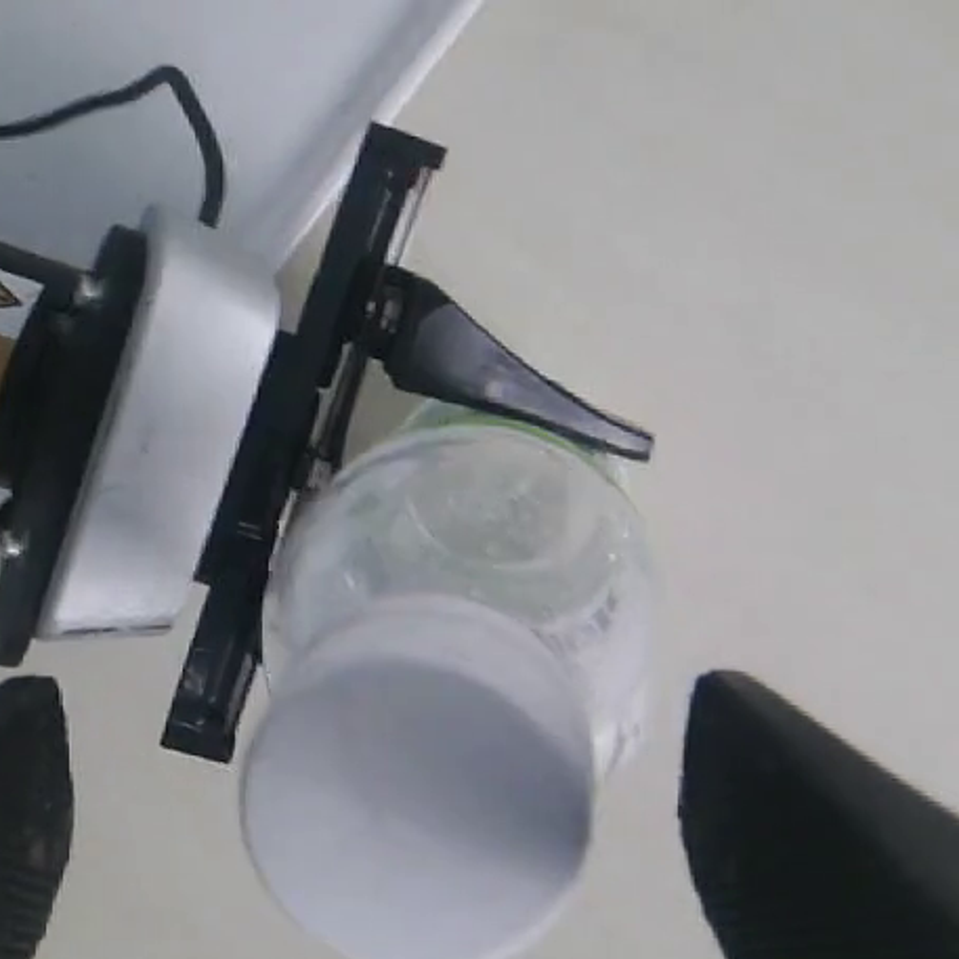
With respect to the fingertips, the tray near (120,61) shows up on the left side of the frame.
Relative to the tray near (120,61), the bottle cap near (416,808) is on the right in the image.
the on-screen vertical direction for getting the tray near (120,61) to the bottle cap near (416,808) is down
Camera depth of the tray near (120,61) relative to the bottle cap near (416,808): farther.
